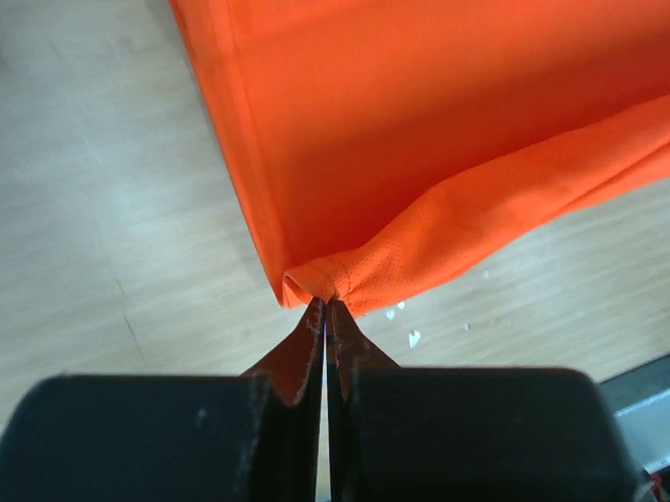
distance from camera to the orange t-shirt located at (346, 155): 19.8 centimetres
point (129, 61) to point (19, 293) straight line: 12.0 centimetres
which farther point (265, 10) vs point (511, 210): Point (511, 210)
